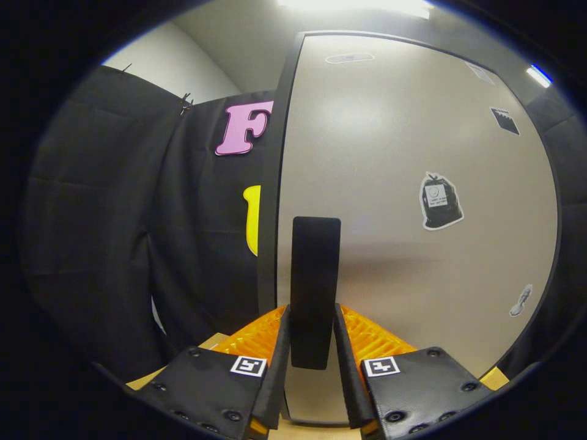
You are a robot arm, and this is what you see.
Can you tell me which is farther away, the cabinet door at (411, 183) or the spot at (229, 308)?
The spot at (229, 308)
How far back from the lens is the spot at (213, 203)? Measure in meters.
0.828 meters
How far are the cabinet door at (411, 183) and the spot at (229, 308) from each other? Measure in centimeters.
86.2 centimeters
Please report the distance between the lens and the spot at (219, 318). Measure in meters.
0.752 meters
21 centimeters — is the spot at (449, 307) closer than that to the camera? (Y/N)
Y
